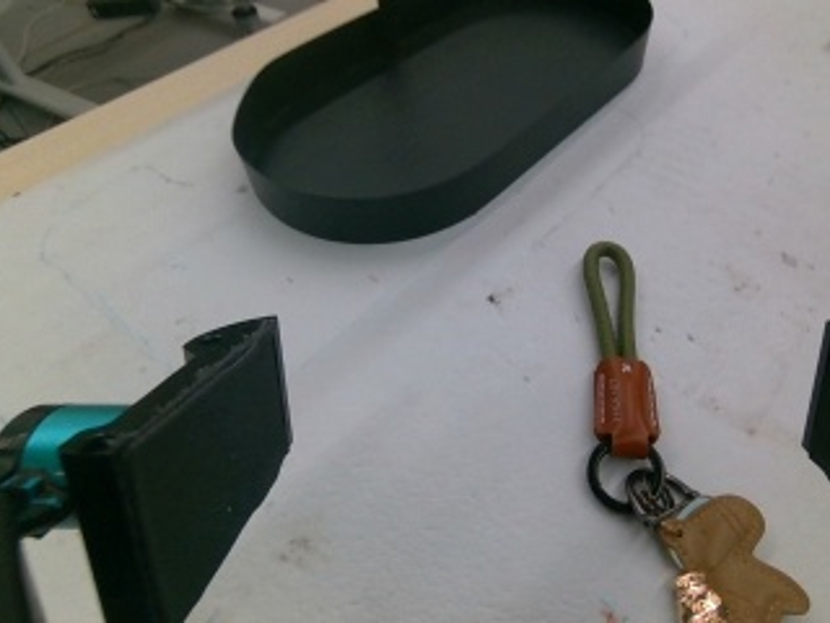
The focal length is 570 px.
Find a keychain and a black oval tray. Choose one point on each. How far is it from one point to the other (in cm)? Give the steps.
Keychain: pixel (732, 590), depth ~ 18.0 cm
Black oval tray: pixel (408, 110), depth ~ 35.0 cm
Offset in the image plane ~ 25.1 cm
Depth offset = 35.0 - 18.0 = 17.0 cm
Distance = sqrt(offset in the image plane**2 + depth offset**2) = sqrt(25.1**2 + 17.0**2) = 30.3 cm
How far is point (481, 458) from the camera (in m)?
0.213
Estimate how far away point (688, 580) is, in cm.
18.2
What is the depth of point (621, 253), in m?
0.262
